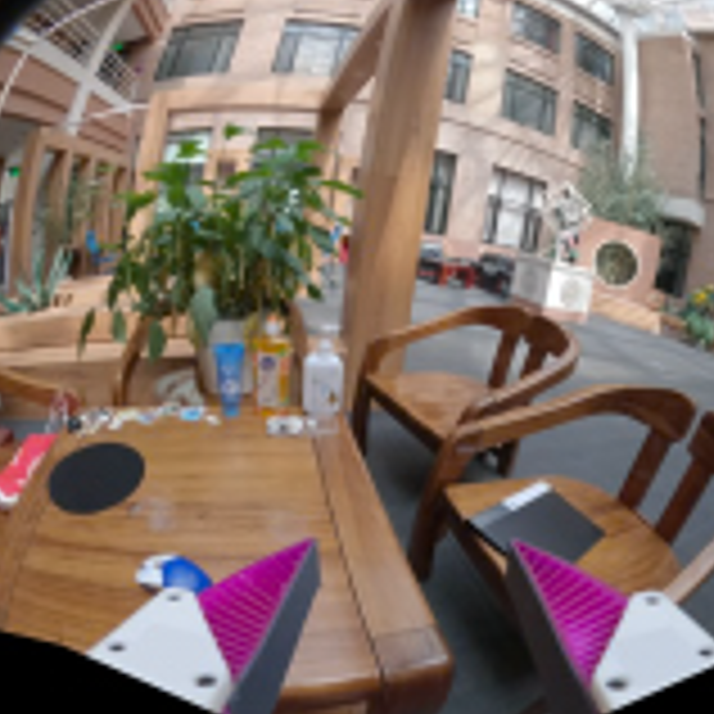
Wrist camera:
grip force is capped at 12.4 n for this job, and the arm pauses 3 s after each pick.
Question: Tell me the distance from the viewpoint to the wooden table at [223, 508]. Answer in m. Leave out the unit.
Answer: 0.55

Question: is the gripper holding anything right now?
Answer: no, nothing

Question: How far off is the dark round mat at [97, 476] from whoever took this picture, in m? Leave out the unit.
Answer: 0.57

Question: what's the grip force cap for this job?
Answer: the grip force is capped at 12.4 n.

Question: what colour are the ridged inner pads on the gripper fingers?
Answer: they're bright magenta.

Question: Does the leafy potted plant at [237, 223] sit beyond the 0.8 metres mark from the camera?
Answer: yes

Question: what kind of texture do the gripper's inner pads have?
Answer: parallel ridges

